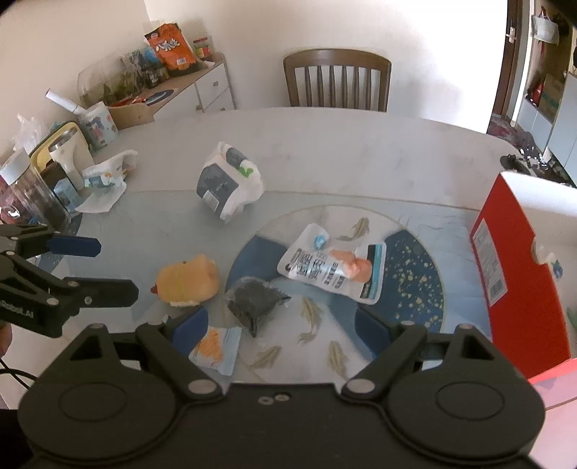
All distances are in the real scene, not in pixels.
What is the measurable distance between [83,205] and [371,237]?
537mm

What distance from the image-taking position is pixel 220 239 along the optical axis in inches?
13.45

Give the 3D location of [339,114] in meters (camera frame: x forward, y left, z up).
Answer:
(0.519, -0.121, 0.283)

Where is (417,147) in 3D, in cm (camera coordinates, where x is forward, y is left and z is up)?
(42.4, -24.7, 18.4)

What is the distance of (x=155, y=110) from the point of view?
0.676m

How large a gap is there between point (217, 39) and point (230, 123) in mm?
776

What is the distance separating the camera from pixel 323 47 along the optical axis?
898mm

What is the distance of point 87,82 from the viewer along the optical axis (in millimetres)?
605

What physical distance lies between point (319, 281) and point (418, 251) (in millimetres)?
128

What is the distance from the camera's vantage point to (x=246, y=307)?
25.1 cm

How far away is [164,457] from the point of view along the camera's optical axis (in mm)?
34

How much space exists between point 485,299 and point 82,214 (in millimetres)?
684

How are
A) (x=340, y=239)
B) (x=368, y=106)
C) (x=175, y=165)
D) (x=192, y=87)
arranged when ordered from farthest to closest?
(x=368, y=106), (x=192, y=87), (x=175, y=165), (x=340, y=239)

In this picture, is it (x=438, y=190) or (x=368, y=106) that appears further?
(x=368, y=106)

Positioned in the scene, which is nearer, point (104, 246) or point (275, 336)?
point (275, 336)

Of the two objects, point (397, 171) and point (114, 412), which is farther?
point (397, 171)

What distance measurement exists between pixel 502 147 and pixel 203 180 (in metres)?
0.617

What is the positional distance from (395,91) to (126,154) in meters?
1.100

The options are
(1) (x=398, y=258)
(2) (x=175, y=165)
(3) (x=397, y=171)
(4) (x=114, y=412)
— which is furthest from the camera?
(2) (x=175, y=165)

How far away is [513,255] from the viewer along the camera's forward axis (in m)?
0.191

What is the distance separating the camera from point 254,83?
1099 millimetres

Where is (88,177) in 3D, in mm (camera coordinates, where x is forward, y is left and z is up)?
(426, 390, 140)

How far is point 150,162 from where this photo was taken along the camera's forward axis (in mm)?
504
